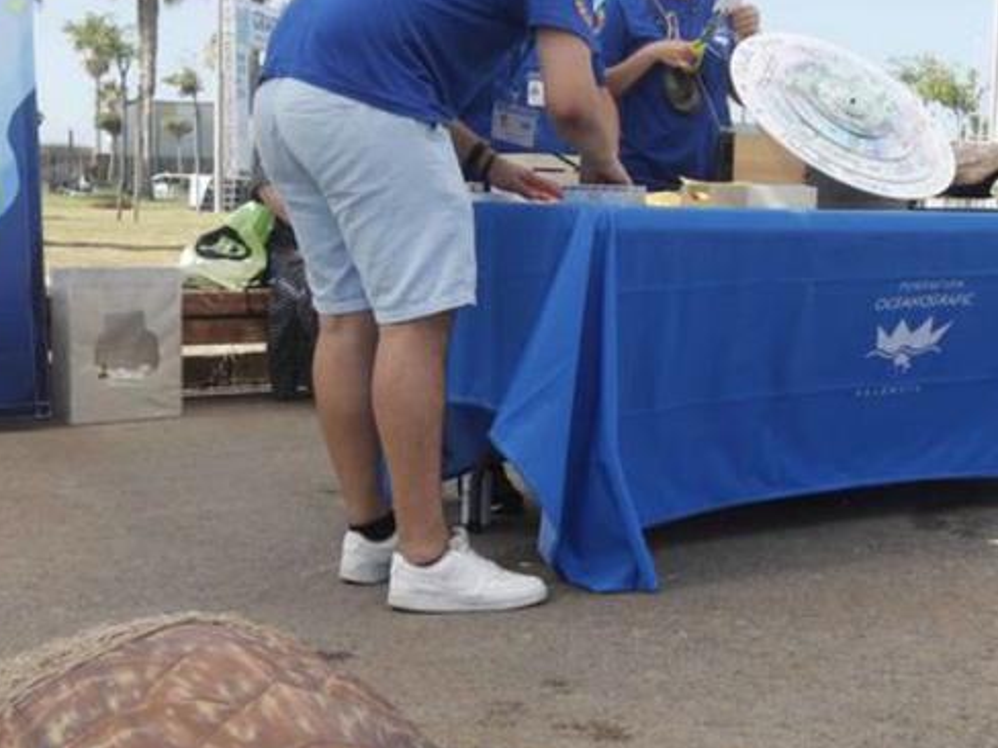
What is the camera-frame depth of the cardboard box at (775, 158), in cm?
437.5
